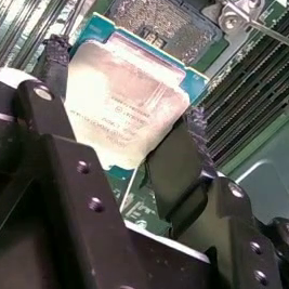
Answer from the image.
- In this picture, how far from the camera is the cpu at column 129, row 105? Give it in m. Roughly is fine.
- Approximately 0.14 m
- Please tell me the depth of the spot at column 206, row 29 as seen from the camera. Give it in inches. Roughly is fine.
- Approximately 8 in
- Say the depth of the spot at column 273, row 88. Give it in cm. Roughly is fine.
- Approximately 23 cm
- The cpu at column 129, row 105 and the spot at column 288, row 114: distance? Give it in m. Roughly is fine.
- Approximately 0.13 m
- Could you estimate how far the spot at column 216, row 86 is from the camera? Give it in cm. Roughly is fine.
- Approximately 23 cm
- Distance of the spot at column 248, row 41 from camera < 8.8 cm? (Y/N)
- N
